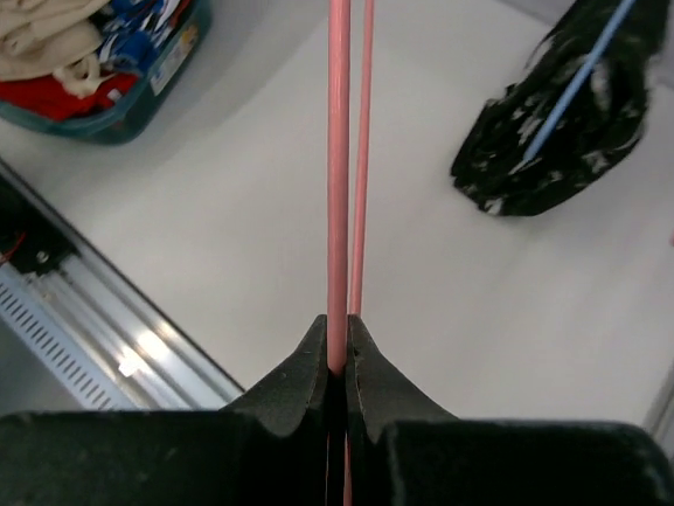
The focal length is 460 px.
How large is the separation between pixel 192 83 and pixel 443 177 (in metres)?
0.406

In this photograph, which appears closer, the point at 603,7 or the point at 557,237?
the point at 603,7

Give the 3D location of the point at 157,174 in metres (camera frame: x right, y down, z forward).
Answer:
(-0.250, -0.109, 0.642)

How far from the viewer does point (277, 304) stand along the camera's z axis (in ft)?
1.832

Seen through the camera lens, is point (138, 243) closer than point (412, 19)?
Yes

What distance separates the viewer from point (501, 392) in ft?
1.652

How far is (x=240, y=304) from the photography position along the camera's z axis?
22.08 inches

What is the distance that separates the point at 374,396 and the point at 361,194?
1.720ft

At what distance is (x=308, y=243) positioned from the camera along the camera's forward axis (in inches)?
23.12

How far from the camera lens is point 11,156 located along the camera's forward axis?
669mm

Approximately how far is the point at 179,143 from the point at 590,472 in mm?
697

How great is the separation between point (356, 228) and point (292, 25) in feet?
1.265

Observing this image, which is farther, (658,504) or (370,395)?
(370,395)

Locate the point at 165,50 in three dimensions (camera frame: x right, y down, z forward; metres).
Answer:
(-0.237, -0.280, 0.639)

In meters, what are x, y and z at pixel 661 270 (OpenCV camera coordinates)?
(0.401, 0.022, 0.547)

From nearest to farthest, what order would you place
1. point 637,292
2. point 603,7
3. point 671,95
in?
point 603,7
point 637,292
point 671,95

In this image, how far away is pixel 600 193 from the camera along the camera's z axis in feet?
1.947

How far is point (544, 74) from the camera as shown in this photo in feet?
1.152

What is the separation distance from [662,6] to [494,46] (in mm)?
380

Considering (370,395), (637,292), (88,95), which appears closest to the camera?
(370,395)

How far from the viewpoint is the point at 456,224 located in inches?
23.11

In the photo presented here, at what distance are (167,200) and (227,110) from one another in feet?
0.539

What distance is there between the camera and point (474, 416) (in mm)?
495
